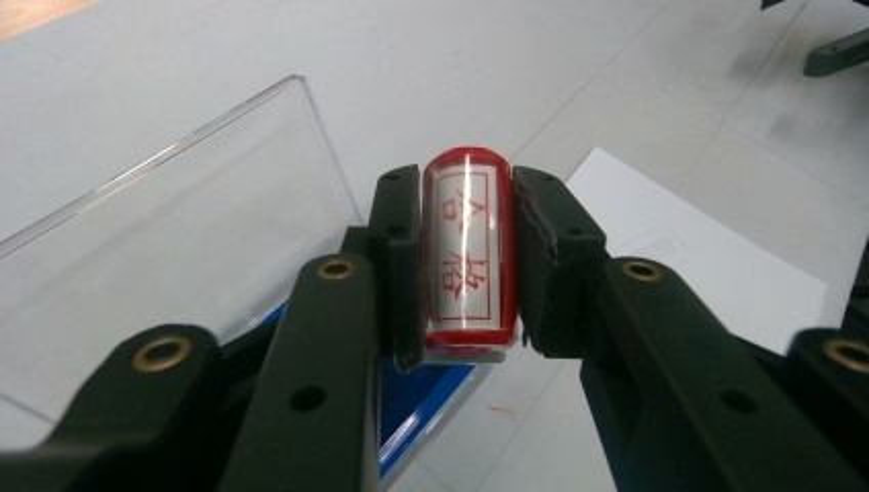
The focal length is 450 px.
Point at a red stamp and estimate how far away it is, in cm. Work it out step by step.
Pixel: (468, 251)
Edges: (468, 148), (468, 355)
Apparent size = 355 - 148 = 207 px
True size ≈ 4.8 cm
Distance = focal length · true size / apparent size = 450 · 4.8 / 207 = 10.4 cm
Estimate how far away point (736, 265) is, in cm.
25.4
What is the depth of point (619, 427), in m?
0.071
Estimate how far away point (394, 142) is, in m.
0.275
